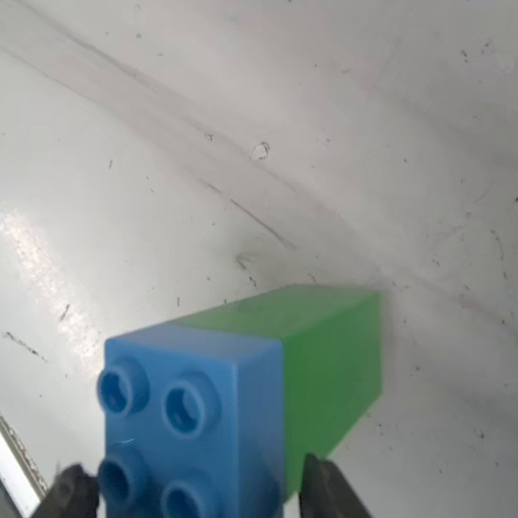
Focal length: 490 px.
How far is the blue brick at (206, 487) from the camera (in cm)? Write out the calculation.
Actual size ≈ 3.4 cm
Opposite edges: (100, 488), (282, 487)
Size in the image = √((282 - 100)² + (488 - 487)²) = 182 px
Distance = focal length × actual size / size in the image = 490 × 3.4 / 182 = 9.2 cm
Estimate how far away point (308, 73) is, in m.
0.188
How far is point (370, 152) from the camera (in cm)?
18.4
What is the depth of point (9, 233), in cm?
19.3
